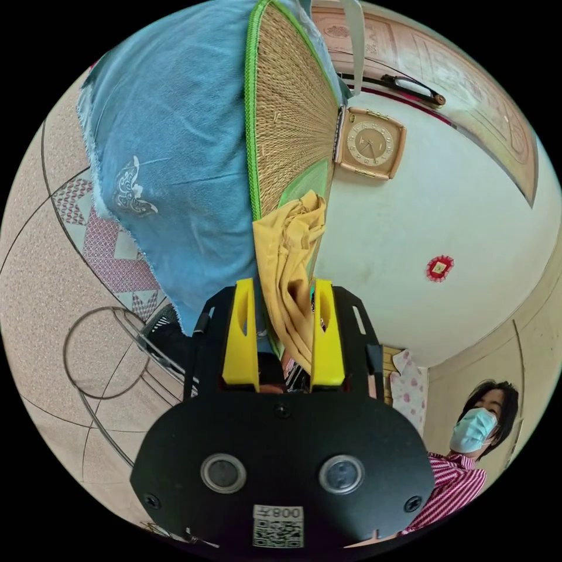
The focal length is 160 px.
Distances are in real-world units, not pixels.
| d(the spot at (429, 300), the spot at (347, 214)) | 1.58 m. |
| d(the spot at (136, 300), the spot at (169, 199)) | 0.84 m. |
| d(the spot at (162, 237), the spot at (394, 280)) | 2.10 m. |
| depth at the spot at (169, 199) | 0.18 m. |
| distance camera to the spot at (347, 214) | 1.42 m. |
